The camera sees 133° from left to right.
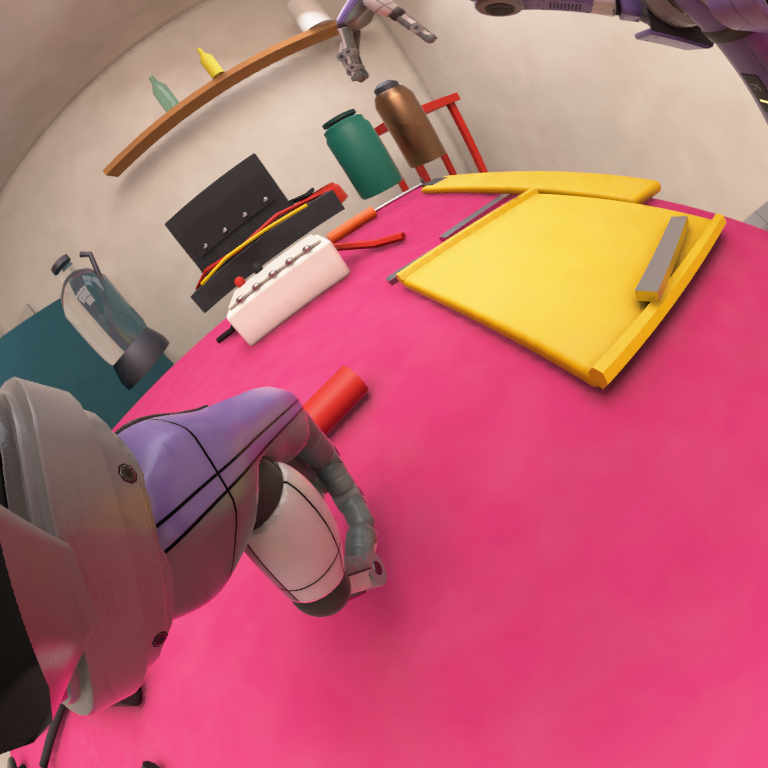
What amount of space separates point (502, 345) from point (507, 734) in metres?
0.252

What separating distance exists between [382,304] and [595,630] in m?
0.382

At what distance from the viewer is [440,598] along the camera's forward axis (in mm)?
143

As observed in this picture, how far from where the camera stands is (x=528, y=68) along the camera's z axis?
111.3cm

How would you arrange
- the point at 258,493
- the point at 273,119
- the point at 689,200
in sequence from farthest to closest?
the point at 273,119 → the point at 689,200 → the point at 258,493

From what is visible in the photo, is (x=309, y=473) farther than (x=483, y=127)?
No

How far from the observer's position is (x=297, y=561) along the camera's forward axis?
0.082 meters

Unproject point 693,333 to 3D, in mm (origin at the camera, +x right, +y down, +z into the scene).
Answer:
(212, -35, 155)

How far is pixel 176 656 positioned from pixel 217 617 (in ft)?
0.229

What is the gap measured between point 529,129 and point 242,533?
7.831 feet

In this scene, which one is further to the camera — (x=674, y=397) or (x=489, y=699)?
(x=674, y=397)

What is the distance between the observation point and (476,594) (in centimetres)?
13.6

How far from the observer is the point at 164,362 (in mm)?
2249

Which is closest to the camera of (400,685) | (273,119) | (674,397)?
(400,685)

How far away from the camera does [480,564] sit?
14.6cm

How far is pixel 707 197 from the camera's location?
0.792 m

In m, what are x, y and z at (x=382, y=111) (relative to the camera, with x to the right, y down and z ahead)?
(-0.007, -1.183, 1.098)

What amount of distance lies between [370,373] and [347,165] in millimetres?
1110

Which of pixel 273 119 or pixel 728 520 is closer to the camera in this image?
pixel 728 520

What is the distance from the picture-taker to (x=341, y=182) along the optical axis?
7.310 ft

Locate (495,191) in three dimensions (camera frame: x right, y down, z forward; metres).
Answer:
(0.199, -0.344, 0.500)

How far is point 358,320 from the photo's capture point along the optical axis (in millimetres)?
404

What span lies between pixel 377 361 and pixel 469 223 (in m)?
0.290
